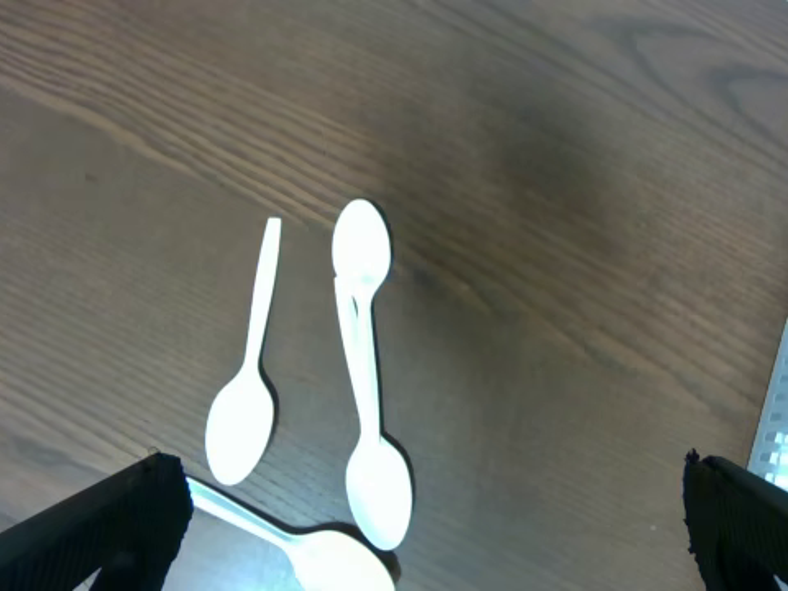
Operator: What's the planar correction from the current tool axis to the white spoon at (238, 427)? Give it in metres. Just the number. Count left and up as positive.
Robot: [+0.116, -0.142]
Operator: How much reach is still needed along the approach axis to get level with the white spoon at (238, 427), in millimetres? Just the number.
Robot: 184
